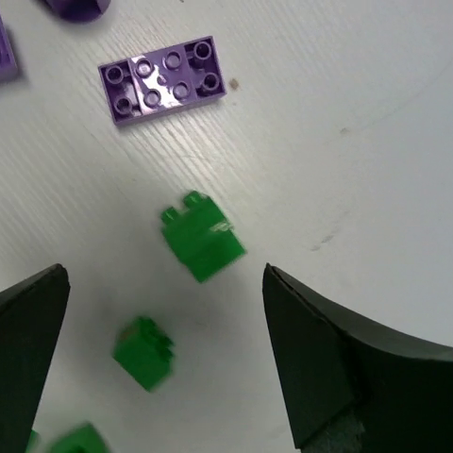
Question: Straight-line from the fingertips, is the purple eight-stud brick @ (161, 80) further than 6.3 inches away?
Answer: No.

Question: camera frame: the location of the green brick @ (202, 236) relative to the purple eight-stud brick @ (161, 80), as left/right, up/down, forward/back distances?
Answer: 0.8 inches to the right, 3.3 inches down, 0.4 inches back.

